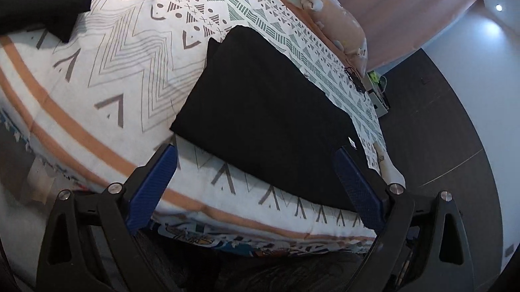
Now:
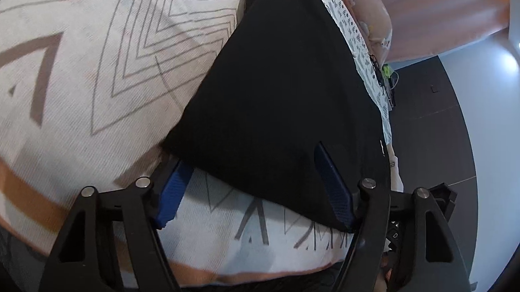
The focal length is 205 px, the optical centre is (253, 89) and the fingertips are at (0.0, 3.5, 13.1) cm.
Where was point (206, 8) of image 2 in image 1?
[185, 72]
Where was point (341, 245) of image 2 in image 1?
[317, 220]
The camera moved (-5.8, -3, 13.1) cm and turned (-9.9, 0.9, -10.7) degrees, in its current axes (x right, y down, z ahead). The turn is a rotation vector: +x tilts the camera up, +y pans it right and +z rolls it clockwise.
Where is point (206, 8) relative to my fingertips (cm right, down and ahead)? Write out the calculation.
Match in image 1: (185, 72)
Lens distortion: too large to triangulate
Depth by eye ≈ 14.4 cm
Right of the camera ≈ -3.6 cm
Down from the camera ≈ -6.1 cm
Offset = (right, down, depth) - fingertips = (-3.6, -6.1, 14.4) - (0.0, 3.5, 13.1) = (-3.6, -9.6, 1.3) cm
Between the fingers? no
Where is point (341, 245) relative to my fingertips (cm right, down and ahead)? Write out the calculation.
Match in image 1: (317, 220)
Lens distortion: too large to triangulate
Depth by eye ≈ 20.3 cm
Right of the camera ≈ 12.2 cm
Down from the camera ≈ 21.9 cm
Offset = (right, down, depth) - fingertips = (12.2, 21.9, 20.3) - (0.0, 3.5, 13.1) = (12.2, 18.4, 7.2) cm
Between the fingers? no
